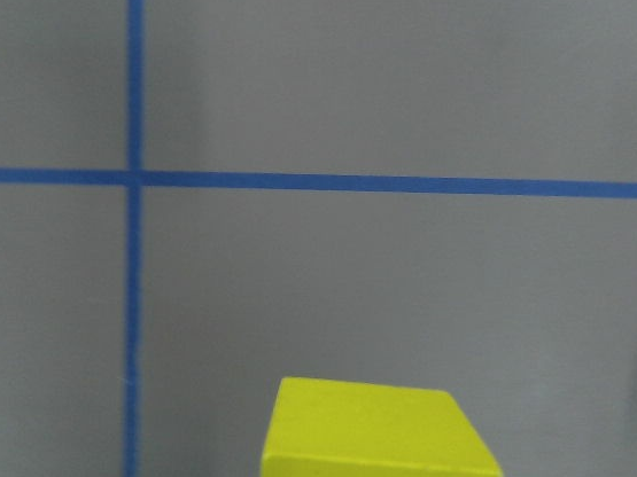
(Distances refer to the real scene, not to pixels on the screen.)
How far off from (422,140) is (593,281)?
145mm

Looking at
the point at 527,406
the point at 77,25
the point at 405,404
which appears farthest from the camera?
the point at 527,406

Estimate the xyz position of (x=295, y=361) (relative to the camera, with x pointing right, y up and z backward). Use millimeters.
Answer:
(-15, -82, -354)

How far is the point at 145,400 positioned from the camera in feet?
1.172

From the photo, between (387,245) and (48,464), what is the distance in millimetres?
274

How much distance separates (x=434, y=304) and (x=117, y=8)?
27.1 centimetres

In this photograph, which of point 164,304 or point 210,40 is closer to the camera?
point 210,40

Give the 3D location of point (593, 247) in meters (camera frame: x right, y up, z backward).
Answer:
(0.177, -0.006, -0.343)

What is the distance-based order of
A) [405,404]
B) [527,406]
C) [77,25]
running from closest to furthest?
[405,404], [77,25], [527,406]

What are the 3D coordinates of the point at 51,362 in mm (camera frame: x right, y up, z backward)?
(-178, -83, -354)

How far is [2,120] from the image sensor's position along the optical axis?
0.333 m

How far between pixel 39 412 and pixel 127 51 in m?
0.245

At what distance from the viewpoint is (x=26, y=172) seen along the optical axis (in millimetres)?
337

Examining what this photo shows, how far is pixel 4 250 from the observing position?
13.54 inches

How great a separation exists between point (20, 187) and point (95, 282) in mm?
76

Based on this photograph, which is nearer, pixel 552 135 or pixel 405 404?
pixel 405 404

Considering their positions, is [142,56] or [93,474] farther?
[93,474]

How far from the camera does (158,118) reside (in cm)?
33.2

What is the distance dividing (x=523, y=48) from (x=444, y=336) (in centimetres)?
18.8

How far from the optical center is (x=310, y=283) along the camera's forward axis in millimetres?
346

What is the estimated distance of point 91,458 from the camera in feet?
1.192

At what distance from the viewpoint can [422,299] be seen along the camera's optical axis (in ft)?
1.141

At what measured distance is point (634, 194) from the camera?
33.8cm
